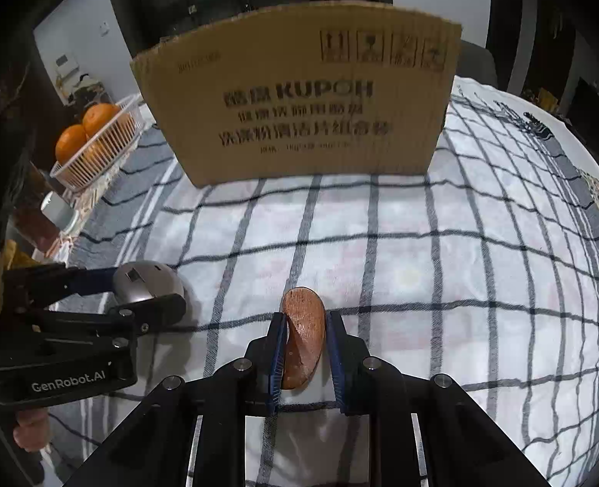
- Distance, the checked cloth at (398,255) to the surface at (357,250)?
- around 3.1 centimeters
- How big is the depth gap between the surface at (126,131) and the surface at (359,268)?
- around 17.0 centimeters
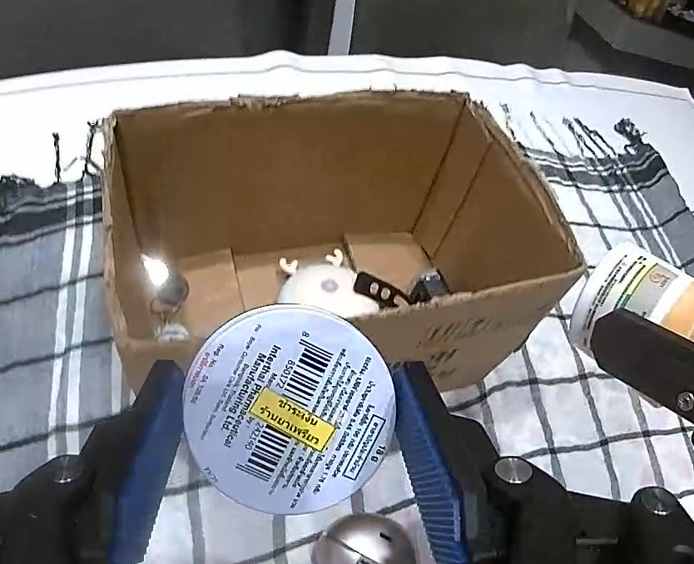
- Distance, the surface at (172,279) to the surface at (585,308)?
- around 28.6 centimeters
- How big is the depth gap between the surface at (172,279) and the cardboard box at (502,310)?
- around 10.4 centimeters
